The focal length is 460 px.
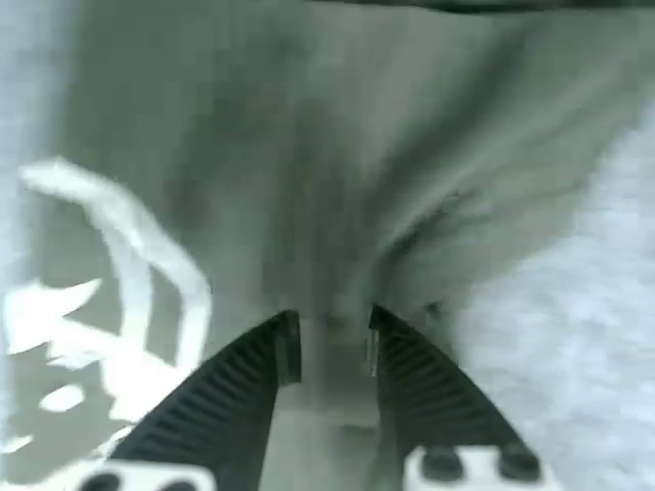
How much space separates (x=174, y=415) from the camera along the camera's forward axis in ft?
0.30

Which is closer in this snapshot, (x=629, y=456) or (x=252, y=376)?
(x=252, y=376)

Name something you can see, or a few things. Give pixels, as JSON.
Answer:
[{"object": "olive shirt", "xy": [308, 153]}]

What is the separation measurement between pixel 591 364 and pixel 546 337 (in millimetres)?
21

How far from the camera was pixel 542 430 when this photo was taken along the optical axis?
0.557ft

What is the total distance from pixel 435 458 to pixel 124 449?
5.3 centimetres

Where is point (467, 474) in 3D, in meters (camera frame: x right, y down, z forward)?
(0.023, 0.036, 0.072)

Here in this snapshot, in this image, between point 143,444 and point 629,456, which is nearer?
point 143,444

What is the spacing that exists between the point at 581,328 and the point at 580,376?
0.070 feet

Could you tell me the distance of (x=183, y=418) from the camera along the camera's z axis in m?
0.09

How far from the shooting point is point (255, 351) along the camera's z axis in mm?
116

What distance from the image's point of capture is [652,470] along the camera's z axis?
0.18 meters

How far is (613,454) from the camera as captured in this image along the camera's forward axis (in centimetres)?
17.9

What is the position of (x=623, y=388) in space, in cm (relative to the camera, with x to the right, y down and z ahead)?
(10.5, 5.0, 16.1)

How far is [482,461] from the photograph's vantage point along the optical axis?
0.245 feet

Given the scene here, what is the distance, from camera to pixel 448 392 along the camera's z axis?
0.10 metres

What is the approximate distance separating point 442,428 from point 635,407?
122mm

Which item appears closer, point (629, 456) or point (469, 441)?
point (469, 441)
